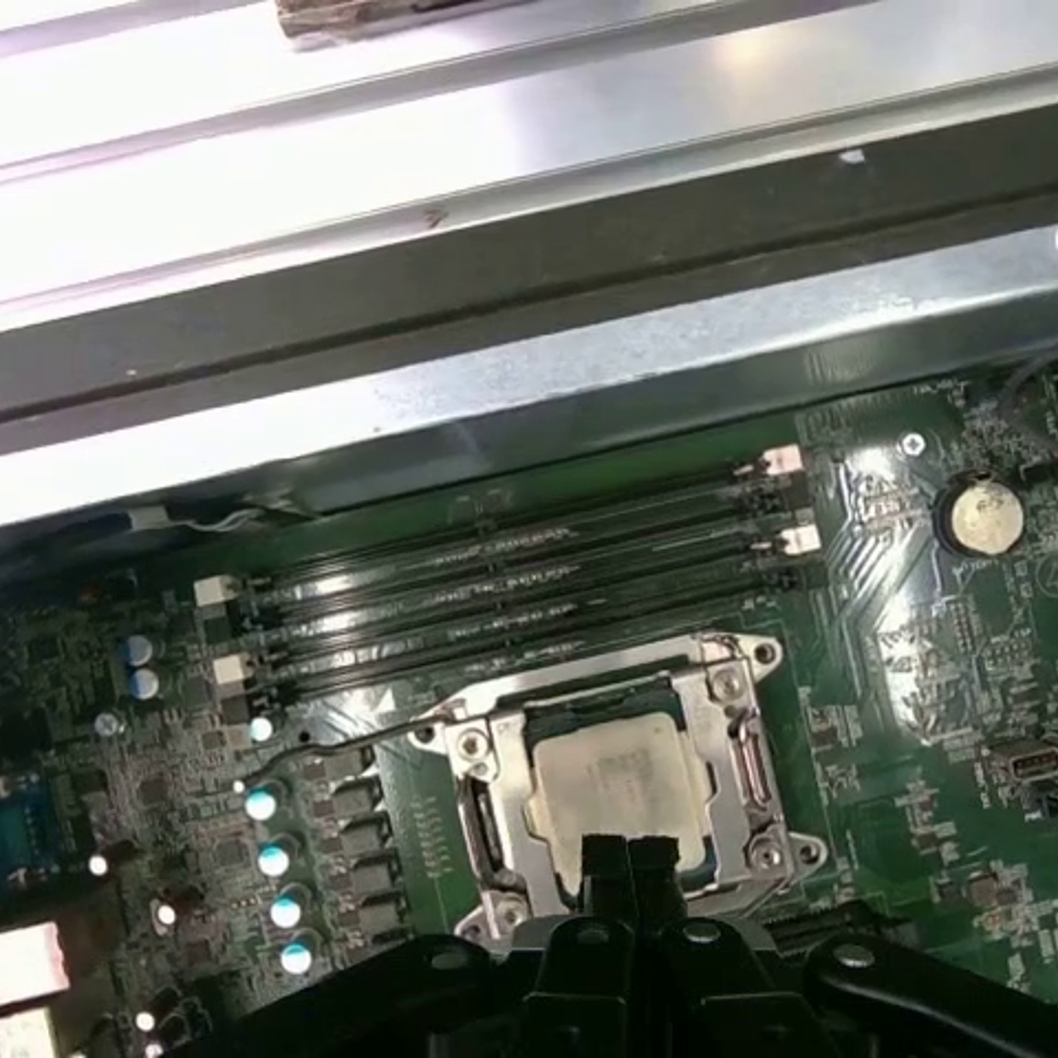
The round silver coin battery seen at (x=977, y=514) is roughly 23mm across.
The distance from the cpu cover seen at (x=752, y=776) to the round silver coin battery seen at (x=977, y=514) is 92mm.
